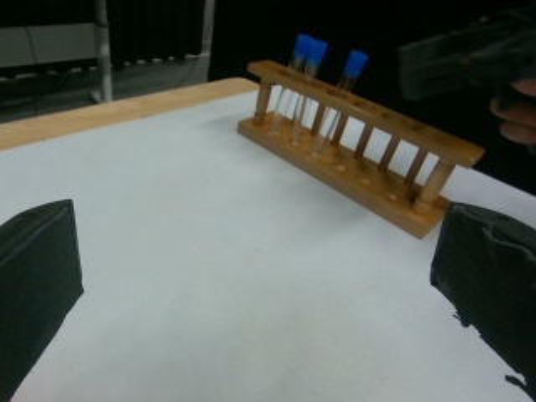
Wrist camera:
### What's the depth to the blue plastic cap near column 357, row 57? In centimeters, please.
33.4

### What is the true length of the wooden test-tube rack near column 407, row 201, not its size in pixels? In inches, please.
8.4

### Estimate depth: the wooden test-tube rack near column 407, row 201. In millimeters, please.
351

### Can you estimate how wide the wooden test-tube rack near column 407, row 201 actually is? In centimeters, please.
9.1

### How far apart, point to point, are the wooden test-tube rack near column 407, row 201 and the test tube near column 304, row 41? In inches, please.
7.3

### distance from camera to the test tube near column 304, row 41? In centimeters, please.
35.4

